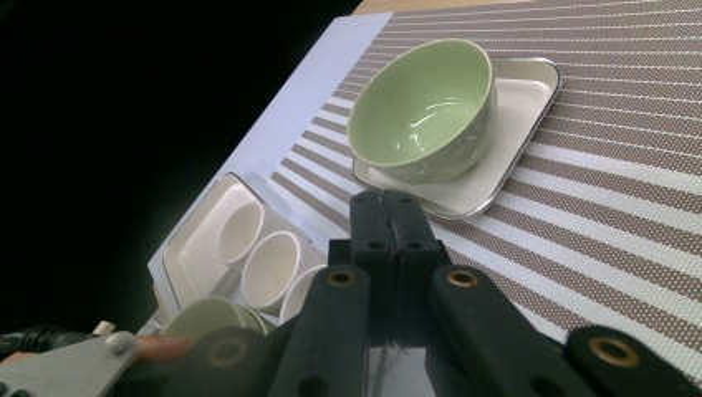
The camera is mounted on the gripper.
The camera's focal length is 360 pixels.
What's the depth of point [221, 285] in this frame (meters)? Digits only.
0.387
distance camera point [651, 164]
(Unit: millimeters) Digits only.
217
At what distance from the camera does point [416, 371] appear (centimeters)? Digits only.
23.8
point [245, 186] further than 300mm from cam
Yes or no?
yes
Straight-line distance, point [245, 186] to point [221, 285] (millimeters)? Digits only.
129
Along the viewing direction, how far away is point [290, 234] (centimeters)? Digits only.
27.9
